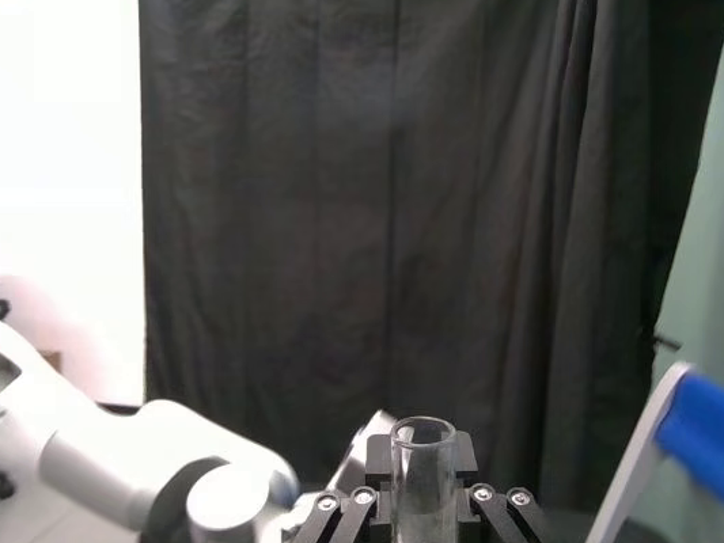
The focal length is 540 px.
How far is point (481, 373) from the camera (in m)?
1.135
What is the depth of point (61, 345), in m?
2.378
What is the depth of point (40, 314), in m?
2.391
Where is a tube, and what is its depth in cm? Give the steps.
Pixel: (419, 517)
Endpoints: (391, 488), (455, 488)
Size in pixels = 455 − 391 = 64 px
True size ≈ 1.7 cm
Depth = focal length × true size ÷ size in pixels = 540 × 1.7 ÷ 64 = 14.3 cm
